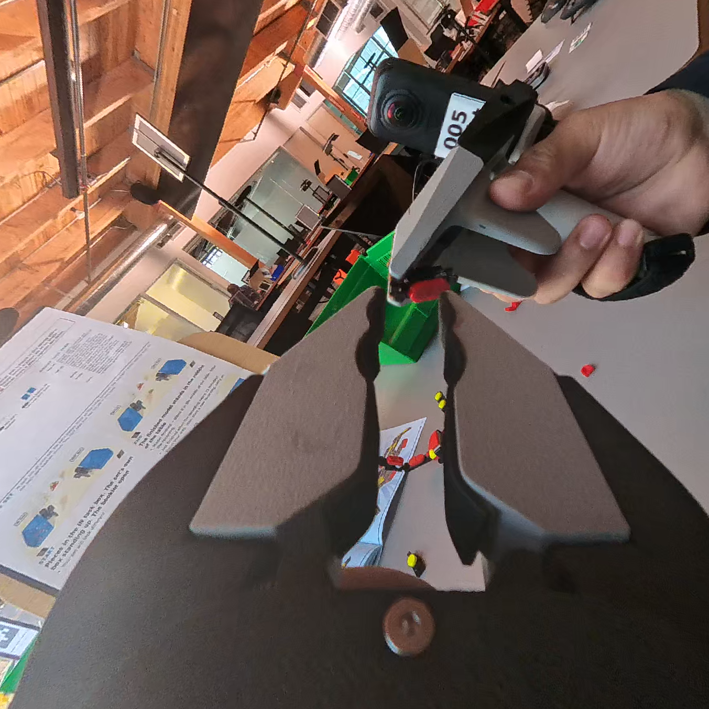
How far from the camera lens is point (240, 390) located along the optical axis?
0.10 m

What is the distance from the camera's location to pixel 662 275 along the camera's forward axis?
0.606ft

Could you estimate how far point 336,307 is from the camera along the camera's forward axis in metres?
0.82

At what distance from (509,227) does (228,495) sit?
0.461ft

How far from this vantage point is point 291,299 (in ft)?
6.89

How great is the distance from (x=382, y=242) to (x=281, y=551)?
713mm

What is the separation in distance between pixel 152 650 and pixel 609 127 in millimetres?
236

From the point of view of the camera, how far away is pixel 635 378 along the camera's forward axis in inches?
9.81

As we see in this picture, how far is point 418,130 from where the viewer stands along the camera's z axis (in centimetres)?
25.3

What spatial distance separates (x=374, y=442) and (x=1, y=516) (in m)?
0.58

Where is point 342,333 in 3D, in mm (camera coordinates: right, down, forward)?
(-2, -6, 109)

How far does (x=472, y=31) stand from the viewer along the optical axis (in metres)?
3.73

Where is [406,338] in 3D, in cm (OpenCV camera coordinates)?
(7.1, -2.3, 53.6)

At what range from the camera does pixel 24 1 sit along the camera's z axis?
11.058 feet

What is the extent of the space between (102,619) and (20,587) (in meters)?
0.53

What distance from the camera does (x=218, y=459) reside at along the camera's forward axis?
8.1cm

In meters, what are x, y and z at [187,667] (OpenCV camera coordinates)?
(-0.018, 0.034, 0.052)
